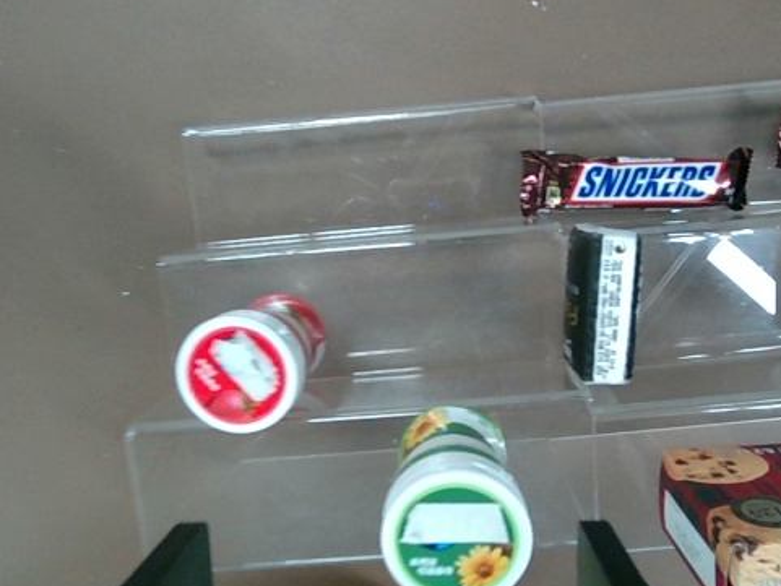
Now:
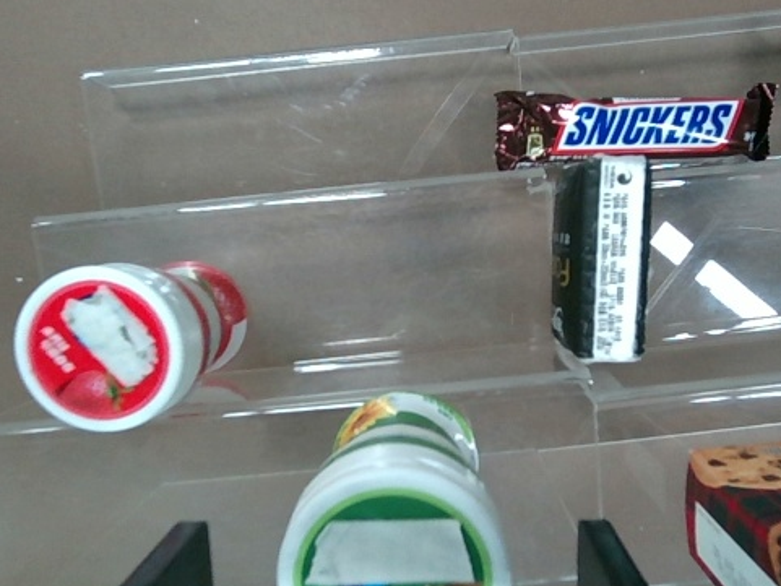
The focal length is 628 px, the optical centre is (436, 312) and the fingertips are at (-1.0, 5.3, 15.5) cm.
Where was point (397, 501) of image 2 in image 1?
[459, 491]
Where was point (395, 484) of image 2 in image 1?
[457, 480]
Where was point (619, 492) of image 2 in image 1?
[611, 477]
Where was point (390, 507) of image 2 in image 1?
[455, 495]
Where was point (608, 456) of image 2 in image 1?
[602, 447]
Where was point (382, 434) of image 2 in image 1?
[443, 443]
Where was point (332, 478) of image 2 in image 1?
[415, 475]
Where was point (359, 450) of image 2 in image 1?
[430, 456]
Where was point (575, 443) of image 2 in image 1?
[578, 435]
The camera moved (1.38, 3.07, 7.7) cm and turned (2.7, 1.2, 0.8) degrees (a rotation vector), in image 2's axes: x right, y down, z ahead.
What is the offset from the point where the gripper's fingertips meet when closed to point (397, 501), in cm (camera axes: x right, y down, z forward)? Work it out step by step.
In image 1: (459, 491)
Lens distortion: small
Corrected for the turn = (459, 491) rotated by (-2.7, -1.2, -0.8) degrees = (449, 523)
Parallax in x = 449 - 397 = 52 px
Pixels from centre = 449 - 436 = 13 px
Depth = (focal length · move right - pixels from centre · move ahead) / parallax = (628 · 1.38 - 13 · 7.7) / 52 = (866.64 - 100.1) / 52 = 766.54 / 52 = 14.7 cm
Right of the camera = (x - centre x) · depth / focal length = (397 - 436) · 14.7 / 628 = -0.9 cm
Down from the camera = (y - centre y) · depth / focal length = (501 - 312) · 14.7 / 628 = 4.4 cm
From the fingertips = (right, down, depth) - fingertips = (-0.9, 4.4, 14.7) - (-1.0, 5.3, 15.5) = (0.1, -0.9, -0.8) cm
Between the fingers? yes
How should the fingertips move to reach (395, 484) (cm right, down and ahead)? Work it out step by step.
In image 1: (457, 480)
Lens distortion: small
Corrected for the turn = (457, 480) rotated by (-2.7, -1.2, -0.8) degrees = (447, 512)
Parallax in x = 447 - 395 = 52 px
Pixels from centre = 447 - 436 = 11 px
Depth = (focal length · move right - pixels from centre · move ahead) / parallax = (628 · 1.38 - 11 · 7.7) / 52 = (866.64 - 84.7) / 52 = 781.94 / 52 = 15.0 cm
Right of the camera = (x - centre x) · depth / focal length = (395 - 436) · 15.0 / 628 = -1.0 cm
Down from the camera = (y - centre y) · depth / focal length = (484 - 312) · 15.0 / 628 = 4.1 cm
From the fingertips = (right, down, depth) - fingertips = (-1.0, 4.1, 15.0) - (-1.0, 5.3, 15.5) = (0.0, -1.2, -0.5) cm
Between the fingers? maybe
